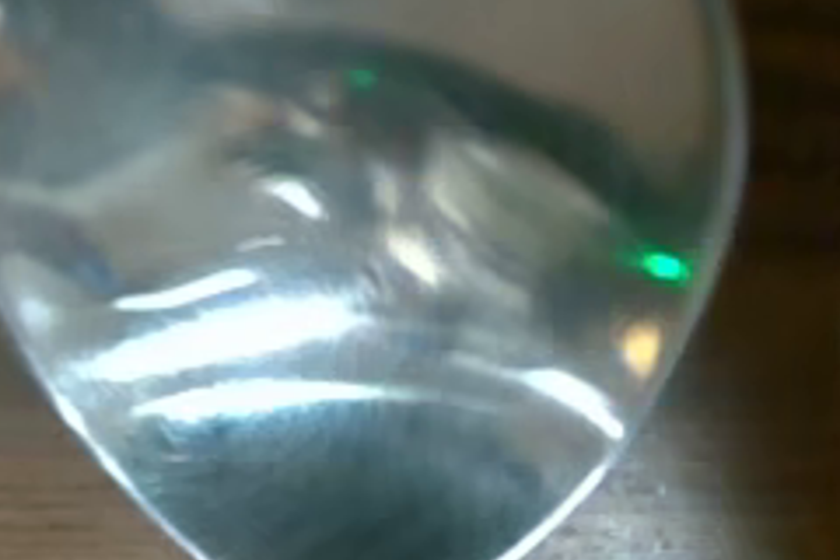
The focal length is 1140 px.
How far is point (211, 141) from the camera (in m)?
0.065
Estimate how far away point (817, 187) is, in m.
0.073
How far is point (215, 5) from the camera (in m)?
0.062
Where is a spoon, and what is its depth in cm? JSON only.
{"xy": [327, 50], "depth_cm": 6.2}
